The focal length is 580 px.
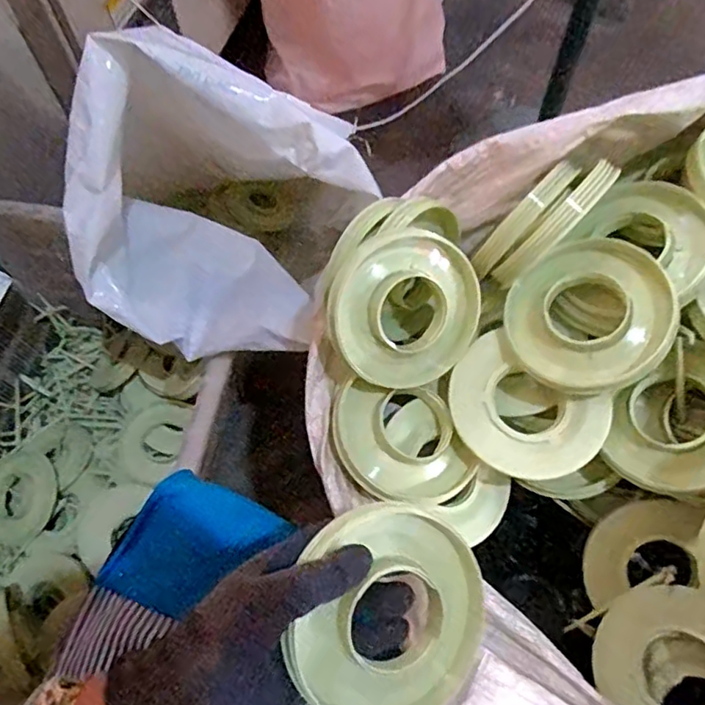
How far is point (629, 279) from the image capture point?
47.1cm

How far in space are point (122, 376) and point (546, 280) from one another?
67.3cm

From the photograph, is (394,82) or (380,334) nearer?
(380,334)

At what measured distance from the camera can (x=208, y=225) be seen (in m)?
0.803

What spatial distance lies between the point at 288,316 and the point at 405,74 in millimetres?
806

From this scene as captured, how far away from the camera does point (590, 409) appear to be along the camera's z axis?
0.477 metres

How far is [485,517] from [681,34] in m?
0.852

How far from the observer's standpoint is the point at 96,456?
884 millimetres

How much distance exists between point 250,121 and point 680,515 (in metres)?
0.540

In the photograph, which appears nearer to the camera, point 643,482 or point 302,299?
point 643,482

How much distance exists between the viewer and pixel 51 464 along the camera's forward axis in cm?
88.0

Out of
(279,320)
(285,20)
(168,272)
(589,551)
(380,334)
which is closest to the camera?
(380,334)

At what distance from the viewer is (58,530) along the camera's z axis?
83.1 cm

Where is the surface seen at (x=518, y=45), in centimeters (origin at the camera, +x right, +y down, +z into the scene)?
(37.0, -68.6, 129.4)

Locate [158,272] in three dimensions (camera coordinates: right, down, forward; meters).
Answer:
(-0.253, -0.105, 0.754)

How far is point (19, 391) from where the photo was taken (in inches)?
35.67

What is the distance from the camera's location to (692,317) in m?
0.470

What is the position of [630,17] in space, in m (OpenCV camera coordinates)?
(0.432, -0.520, 0.900)

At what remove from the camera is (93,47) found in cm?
55.5

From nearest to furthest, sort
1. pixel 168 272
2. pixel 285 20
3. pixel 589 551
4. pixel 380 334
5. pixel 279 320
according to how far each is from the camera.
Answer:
pixel 380 334 → pixel 589 551 → pixel 279 320 → pixel 168 272 → pixel 285 20

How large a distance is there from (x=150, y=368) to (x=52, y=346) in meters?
0.205

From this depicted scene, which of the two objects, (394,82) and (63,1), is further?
(394,82)

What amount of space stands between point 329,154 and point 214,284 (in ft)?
0.915
